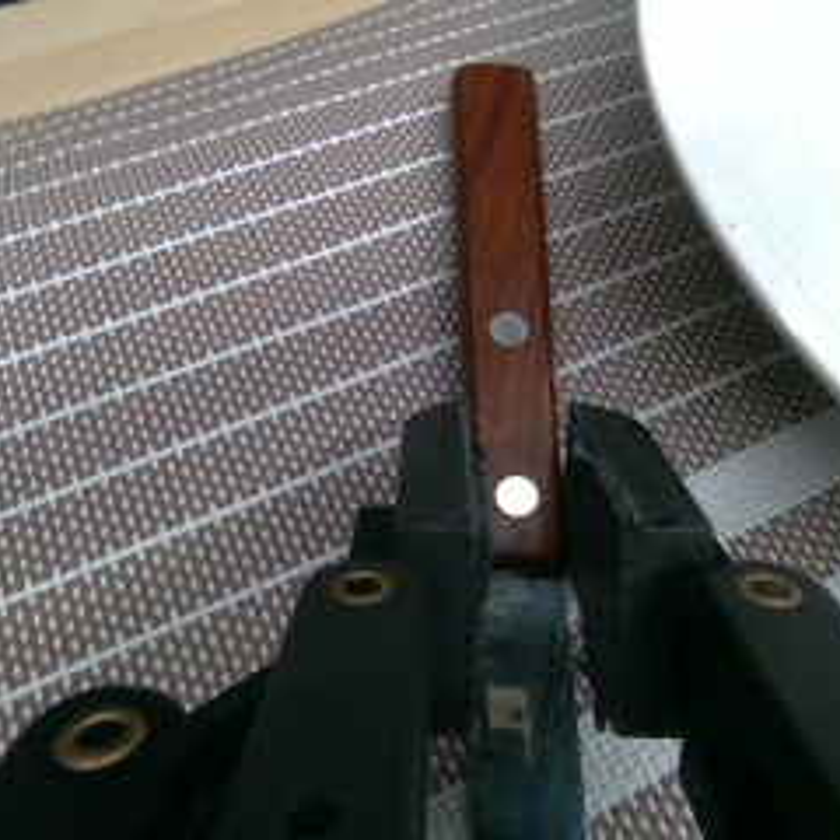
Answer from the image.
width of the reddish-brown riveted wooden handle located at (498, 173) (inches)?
The breadth of the reddish-brown riveted wooden handle located at (498, 173) is about 0.4 in.

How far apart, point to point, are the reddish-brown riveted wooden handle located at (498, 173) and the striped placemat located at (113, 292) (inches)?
A string stretched from the reddish-brown riveted wooden handle located at (498, 173) to the striped placemat located at (113, 292) would measure 2.6 in.

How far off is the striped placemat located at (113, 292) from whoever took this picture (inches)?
The distance from the camera to the striped placemat located at (113, 292) is 5.0 in.

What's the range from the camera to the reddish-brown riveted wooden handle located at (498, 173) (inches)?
In this image, the depth of the reddish-brown riveted wooden handle located at (498, 173) is roughly 4.6 in.

